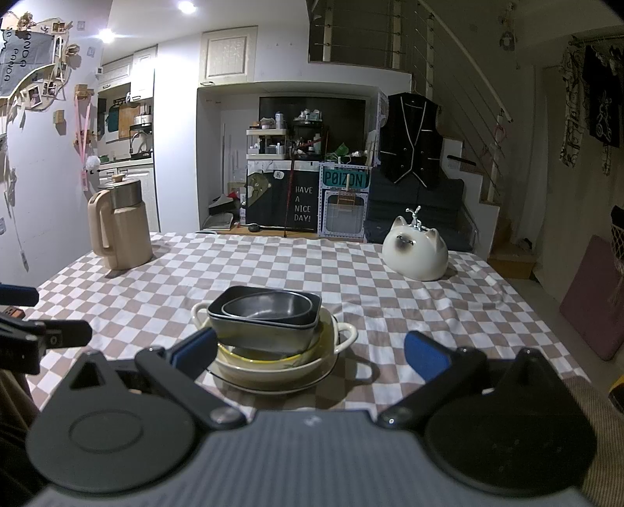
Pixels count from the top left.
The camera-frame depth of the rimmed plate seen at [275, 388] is 29.1 cm.
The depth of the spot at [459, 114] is 180.5 cm.
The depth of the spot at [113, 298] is 50.8 cm.
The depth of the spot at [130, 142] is 229.9 cm.
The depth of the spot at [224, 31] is 161.7 cm.
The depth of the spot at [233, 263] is 69.4 cm.
